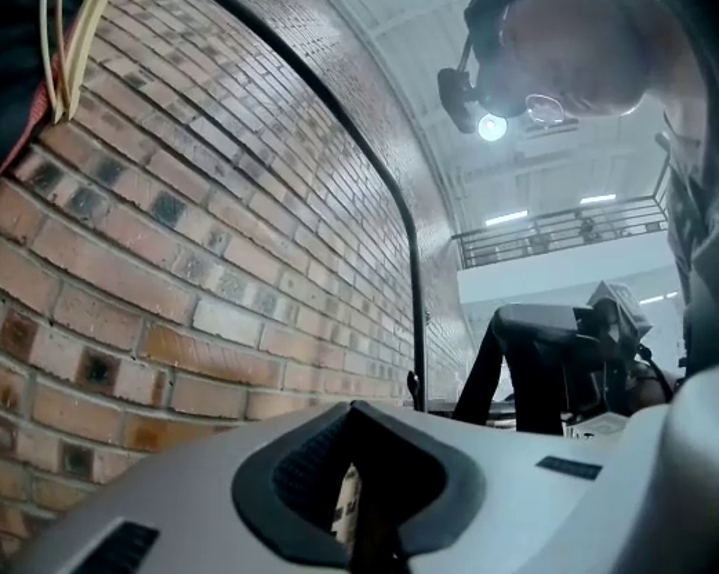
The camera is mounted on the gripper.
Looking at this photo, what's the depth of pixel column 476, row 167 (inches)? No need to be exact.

168 inches.

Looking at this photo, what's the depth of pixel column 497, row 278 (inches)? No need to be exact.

147 inches.

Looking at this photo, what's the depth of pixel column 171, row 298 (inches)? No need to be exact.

9 inches.

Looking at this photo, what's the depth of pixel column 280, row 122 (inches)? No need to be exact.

19 inches.

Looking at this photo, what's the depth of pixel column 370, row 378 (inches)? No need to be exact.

25 inches.

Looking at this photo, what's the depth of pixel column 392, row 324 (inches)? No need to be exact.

33 inches.

